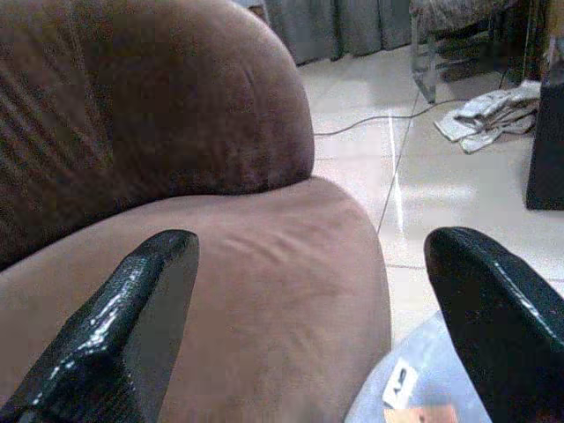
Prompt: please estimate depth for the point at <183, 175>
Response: 0.556 metres.

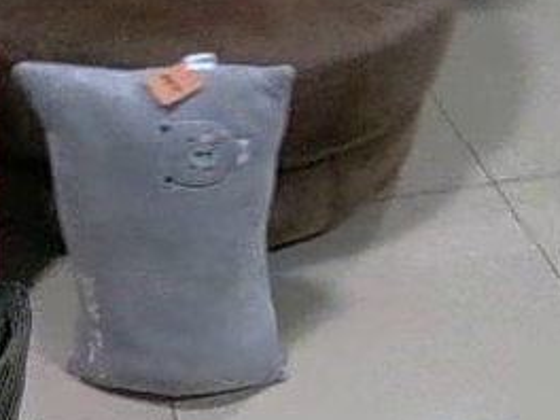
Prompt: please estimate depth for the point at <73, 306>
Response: 1.107 metres.

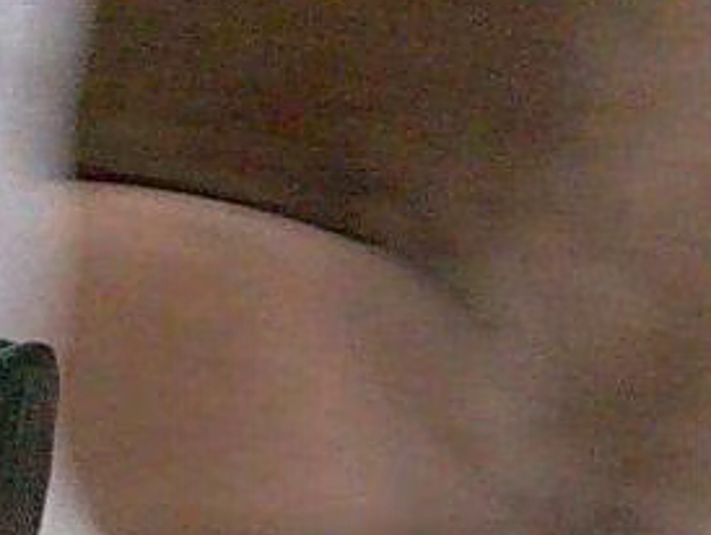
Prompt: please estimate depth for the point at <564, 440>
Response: 0.536 metres.

